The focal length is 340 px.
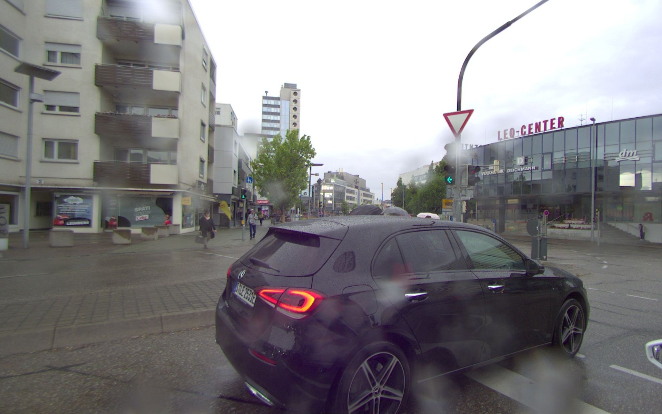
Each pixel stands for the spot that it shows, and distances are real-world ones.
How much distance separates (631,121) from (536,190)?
10847mm

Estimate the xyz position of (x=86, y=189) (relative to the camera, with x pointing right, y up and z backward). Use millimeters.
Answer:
(-14706, 1165, -20216)

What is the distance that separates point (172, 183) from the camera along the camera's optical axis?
2116 centimetres

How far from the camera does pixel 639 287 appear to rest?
798 cm

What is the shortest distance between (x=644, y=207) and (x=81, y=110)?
51.6m

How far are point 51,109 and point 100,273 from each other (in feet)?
32.2

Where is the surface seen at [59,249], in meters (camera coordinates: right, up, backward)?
(-9.69, -1.34, -11.99)

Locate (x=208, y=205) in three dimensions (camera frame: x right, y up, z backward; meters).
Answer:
(-11.36, 0.40, -30.86)

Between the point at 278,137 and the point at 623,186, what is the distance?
34.5m

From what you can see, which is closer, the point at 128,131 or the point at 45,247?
the point at 45,247

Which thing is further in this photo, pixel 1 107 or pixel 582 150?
pixel 582 150

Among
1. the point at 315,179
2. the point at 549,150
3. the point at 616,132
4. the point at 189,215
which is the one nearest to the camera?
the point at 189,215

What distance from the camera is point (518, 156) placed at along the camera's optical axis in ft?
139

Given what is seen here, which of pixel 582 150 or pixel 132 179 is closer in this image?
pixel 132 179

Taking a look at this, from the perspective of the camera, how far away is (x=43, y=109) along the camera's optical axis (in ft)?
66.2

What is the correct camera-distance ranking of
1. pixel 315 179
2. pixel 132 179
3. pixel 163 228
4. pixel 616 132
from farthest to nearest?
1. pixel 616 132
2. pixel 315 179
3. pixel 132 179
4. pixel 163 228

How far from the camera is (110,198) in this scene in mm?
21194

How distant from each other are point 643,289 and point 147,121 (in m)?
23.5

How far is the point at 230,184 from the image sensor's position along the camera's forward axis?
103 ft

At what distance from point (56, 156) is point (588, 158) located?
152ft

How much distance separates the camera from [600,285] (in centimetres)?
785

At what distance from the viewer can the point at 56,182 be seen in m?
20.2

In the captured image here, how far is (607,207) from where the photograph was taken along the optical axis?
3914 cm
